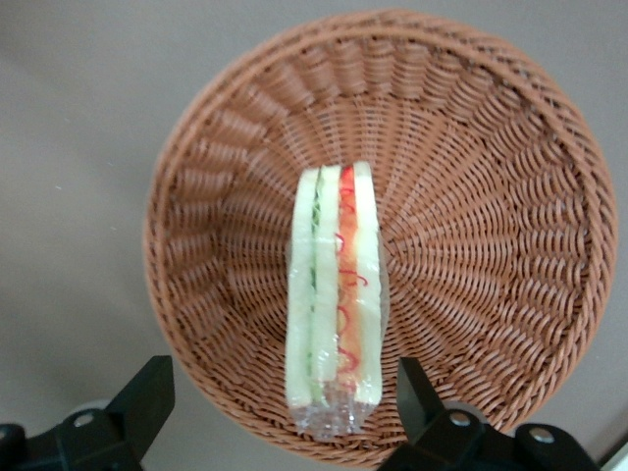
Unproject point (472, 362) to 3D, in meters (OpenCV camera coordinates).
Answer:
(0.115, 0.090, 0.281)

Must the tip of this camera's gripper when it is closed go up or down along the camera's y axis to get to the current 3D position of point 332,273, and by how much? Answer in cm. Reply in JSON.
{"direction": "up", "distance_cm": 3.6}

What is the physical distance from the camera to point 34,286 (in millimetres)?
315

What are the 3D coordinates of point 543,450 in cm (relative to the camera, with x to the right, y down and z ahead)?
(5.4, 5.0, 9.0)

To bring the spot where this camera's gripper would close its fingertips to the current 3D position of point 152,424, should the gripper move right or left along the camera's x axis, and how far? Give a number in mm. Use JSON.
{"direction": "left", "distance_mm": 44}

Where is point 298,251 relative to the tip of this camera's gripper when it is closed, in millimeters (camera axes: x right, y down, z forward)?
(3, -46, 42)

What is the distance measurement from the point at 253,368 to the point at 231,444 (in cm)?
9.8

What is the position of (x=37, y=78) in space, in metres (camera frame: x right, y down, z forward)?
(-0.208, -0.121, 0.283)

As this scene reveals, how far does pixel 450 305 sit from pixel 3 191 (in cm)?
36.0

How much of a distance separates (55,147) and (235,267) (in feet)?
0.551

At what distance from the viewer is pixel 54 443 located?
3.88 inches

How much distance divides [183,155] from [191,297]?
0.099 metres

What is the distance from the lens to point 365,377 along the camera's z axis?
17.7 centimetres

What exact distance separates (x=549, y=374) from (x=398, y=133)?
0.185m

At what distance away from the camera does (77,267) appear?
30.9 cm

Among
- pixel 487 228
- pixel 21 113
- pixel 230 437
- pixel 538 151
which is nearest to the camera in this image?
pixel 538 151

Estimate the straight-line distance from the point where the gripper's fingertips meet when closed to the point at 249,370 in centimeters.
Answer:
13.3

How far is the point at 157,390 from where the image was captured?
13.4cm

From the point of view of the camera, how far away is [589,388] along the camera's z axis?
0.301 metres

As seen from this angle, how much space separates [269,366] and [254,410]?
0.034 m

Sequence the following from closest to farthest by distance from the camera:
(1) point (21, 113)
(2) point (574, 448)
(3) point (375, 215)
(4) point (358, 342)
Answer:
(2) point (574, 448) < (4) point (358, 342) < (3) point (375, 215) < (1) point (21, 113)

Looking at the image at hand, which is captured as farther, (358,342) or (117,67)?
(117,67)

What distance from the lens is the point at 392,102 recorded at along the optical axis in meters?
0.261

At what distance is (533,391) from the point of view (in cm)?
24.4

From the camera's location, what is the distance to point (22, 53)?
28.0cm

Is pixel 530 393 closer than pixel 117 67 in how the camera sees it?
Yes

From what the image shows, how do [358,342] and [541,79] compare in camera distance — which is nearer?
[358,342]
